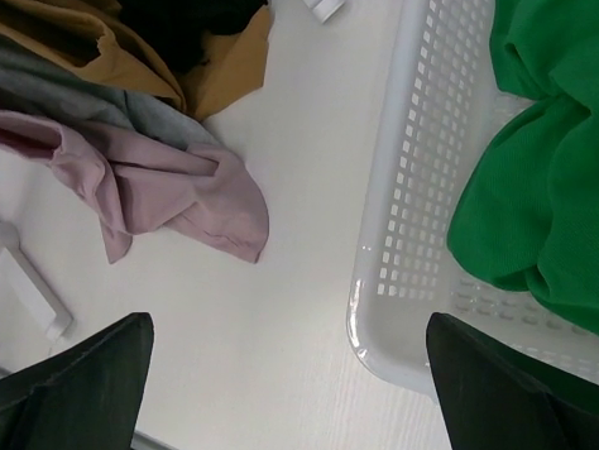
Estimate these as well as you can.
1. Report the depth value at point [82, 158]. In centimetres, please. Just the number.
43.9
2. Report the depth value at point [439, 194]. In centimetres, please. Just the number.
36.6
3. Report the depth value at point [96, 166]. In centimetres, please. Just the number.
45.6
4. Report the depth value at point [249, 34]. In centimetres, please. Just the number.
49.4
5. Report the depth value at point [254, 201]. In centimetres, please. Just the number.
47.6
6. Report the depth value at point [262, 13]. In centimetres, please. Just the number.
49.2
